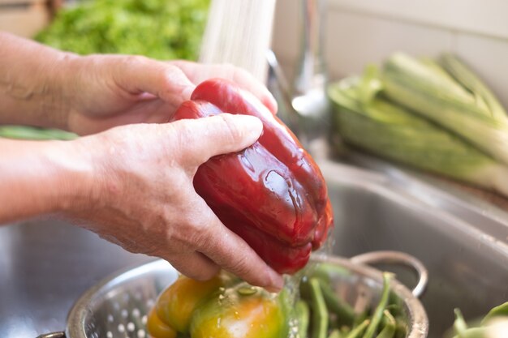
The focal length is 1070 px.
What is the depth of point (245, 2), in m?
0.836
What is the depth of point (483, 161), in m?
0.789
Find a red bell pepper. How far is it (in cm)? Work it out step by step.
Location: (263, 182)
Endpoints: (204, 82), (307, 260)
Size in pixels = √((307 − 204)² + (260 − 82)²) = 206 px
True size ≈ 11.6 cm
Distance = focal length × true size / size in pixels = 1070 × 11.6 / 206 = 60.3 cm
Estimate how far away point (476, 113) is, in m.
0.788
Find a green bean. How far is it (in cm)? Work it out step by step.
Location: (337, 304)
Endpoints: (320, 280), (351, 323)
Size in pixels = √((351 − 320)² + (323 − 280)²) = 53 px
True size ≈ 3.4 cm
Distance = focal length × true size / size in pixels = 1070 × 3.4 / 53 = 68.6 cm
